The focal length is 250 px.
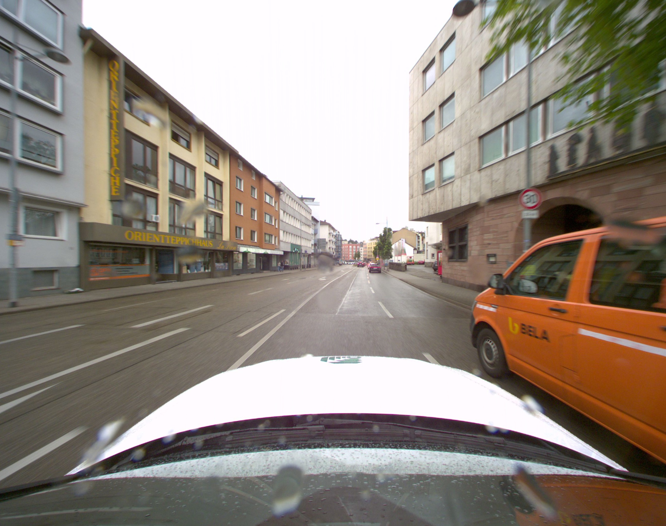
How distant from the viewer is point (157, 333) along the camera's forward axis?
5.53 meters

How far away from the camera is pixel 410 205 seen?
18.2 metres

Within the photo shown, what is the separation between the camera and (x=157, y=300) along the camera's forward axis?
11.2 metres

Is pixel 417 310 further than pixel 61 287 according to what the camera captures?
No

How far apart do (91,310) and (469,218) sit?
56.9ft

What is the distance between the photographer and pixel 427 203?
16172 millimetres

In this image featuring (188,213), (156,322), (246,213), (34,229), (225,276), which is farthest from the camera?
(246,213)

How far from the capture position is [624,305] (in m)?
1.85

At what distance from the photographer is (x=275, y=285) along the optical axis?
16.4 metres

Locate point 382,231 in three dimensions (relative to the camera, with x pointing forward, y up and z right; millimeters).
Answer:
(50399, 6045, 9170)

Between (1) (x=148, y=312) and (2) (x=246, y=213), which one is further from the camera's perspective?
(2) (x=246, y=213)

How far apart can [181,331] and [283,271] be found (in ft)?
111

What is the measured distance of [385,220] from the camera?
152 ft

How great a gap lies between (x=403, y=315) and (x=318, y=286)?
338 inches

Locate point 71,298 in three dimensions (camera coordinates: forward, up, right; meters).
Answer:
(11.16, -1.62, -11.91)

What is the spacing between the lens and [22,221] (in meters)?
8.93

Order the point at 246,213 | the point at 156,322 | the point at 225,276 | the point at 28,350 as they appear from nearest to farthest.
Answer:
the point at 28,350
the point at 156,322
the point at 225,276
the point at 246,213

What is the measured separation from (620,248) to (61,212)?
59.7 ft

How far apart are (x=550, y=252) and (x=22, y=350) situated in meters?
8.50

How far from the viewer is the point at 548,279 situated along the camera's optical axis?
2635 millimetres

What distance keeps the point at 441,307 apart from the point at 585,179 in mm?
6356

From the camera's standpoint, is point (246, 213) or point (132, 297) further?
point (246, 213)

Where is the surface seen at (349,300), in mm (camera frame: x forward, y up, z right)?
(10521, -1625, 488)
